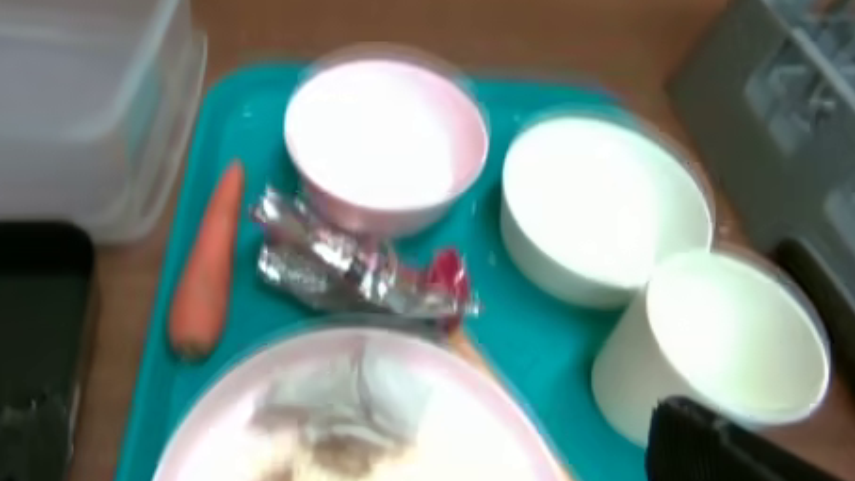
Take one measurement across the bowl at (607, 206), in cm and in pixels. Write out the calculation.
Real span ≈ 12.3 cm
Opposite edges: (512, 259), (675, 147)
Span in the image = √((675 - 512)² + (259 - 147)²) = 198 px
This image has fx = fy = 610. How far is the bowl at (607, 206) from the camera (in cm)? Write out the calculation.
Depth = focal length · real span / span in the image = 610 · 12.3 / 198 = 37.9 cm
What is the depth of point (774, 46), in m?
0.38
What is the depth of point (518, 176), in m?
0.36
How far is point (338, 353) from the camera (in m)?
0.29
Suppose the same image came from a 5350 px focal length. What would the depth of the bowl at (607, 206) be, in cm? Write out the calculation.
Depth = focal length · real span / span in the image = 5350 · 12.3 / 198 = 332.3 cm
